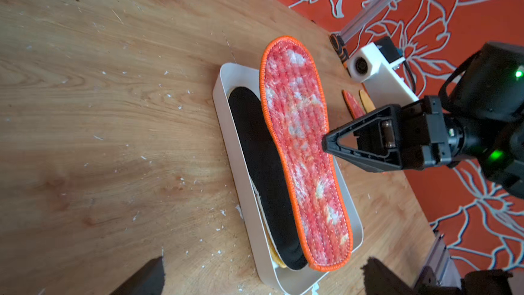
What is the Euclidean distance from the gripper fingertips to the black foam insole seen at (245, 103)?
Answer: about 22.4 cm
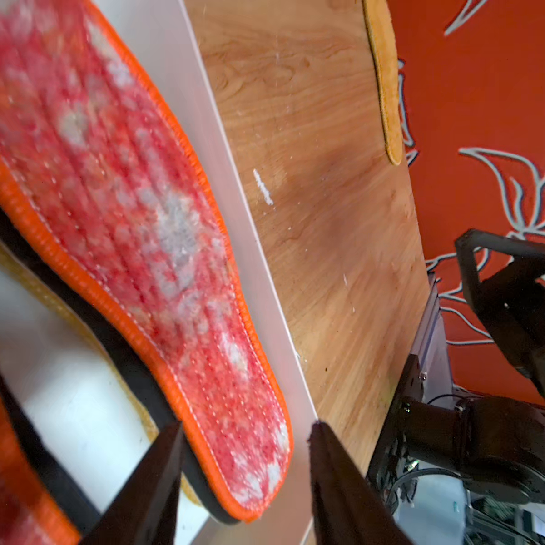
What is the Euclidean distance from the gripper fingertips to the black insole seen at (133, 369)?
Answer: about 4.7 cm
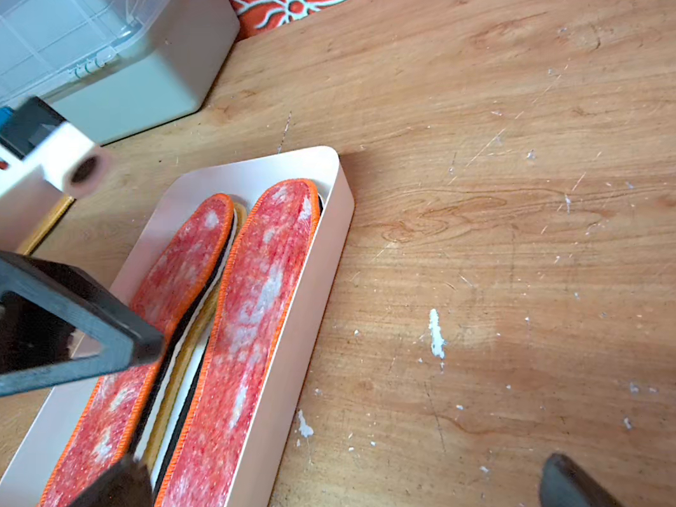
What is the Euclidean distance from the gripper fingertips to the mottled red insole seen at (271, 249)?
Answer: about 21.0 cm
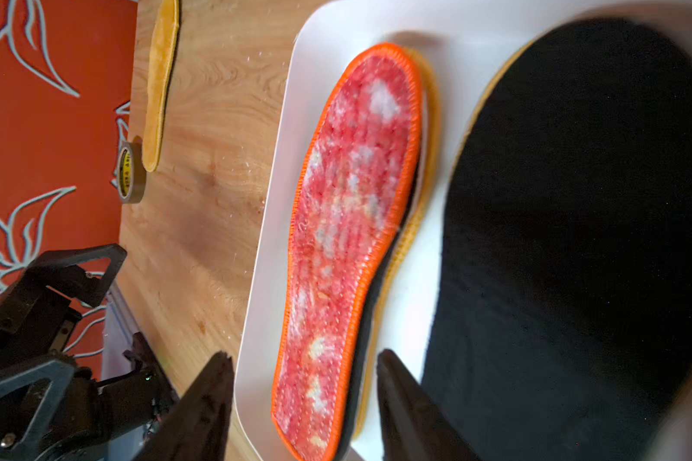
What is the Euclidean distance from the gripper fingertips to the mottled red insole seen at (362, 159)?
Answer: about 10.4 cm
